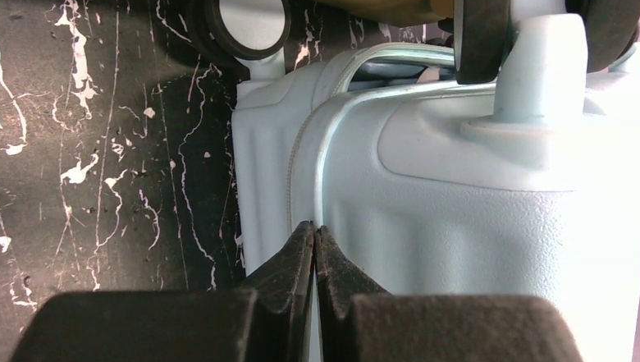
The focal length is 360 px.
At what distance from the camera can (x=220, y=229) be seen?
0.271 meters

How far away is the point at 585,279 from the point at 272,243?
0.168 metres

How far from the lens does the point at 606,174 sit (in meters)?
0.103

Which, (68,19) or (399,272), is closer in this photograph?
(399,272)

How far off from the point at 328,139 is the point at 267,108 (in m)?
0.084

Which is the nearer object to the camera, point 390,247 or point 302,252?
point 302,252

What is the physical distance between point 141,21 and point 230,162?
0.108m

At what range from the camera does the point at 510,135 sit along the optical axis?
0.104 m

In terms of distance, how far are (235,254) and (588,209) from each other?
237mm

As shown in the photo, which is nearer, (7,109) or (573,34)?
(573,34)

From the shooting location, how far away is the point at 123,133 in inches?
8.41

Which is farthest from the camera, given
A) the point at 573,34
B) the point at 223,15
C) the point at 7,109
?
the point at 223,15

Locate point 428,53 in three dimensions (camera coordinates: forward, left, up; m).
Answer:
(0.240, -0.073, 0.086)

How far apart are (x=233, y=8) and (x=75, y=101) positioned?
0.103m

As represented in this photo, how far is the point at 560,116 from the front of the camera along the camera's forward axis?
0.102 meters

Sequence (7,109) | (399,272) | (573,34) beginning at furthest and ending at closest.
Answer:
(7,109), (399,272), (573,34)

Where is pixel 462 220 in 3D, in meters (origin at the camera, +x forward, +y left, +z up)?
(0.111, -0.045, -0.012)

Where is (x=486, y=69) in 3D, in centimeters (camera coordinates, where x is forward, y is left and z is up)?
(11.6, -5.4, 3.6)

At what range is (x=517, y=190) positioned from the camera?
101mm

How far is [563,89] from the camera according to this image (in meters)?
0.101

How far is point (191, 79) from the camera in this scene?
24.3cm

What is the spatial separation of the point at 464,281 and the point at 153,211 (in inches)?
7.70

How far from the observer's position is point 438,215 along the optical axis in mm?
116
